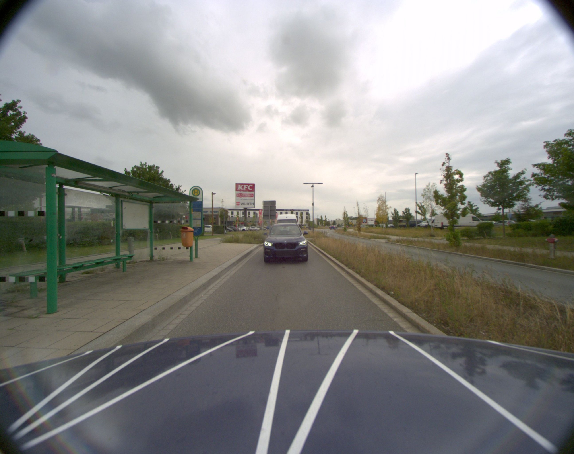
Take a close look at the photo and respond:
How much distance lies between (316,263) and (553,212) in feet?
370

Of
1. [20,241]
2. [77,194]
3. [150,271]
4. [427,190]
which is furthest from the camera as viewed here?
[427,190]

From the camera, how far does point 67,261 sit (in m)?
7.39

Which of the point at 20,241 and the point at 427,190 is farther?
the point at 427,190

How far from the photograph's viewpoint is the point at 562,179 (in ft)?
40.4

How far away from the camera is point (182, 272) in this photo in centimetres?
645

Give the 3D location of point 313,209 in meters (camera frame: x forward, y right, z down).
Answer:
(26.62, 3.36, -2.56)

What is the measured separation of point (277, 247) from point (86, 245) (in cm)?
1145

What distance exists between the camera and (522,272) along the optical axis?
7171mm

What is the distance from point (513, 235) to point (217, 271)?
2440cm

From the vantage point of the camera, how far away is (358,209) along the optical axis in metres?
30.4

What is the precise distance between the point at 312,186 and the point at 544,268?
21277 millimetres

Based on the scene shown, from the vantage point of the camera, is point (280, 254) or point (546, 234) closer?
point (280, 254)

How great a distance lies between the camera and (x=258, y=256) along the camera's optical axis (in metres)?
11.1

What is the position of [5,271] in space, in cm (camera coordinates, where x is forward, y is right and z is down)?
(589, -827, 121)

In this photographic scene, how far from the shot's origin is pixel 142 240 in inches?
640

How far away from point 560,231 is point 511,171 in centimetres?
589

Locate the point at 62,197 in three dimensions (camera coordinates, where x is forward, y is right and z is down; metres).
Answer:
(4.56, -5.11, -0.71)

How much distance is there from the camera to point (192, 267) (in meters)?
7.32

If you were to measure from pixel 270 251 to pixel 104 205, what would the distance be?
204 inches

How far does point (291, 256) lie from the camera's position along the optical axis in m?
8.03

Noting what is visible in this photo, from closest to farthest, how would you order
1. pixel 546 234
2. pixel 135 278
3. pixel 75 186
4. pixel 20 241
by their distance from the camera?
pixel 75 186 < pixel 135 278 < pixel 20 241 < pixel 546 234

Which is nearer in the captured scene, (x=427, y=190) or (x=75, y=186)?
(x=75, y=186)
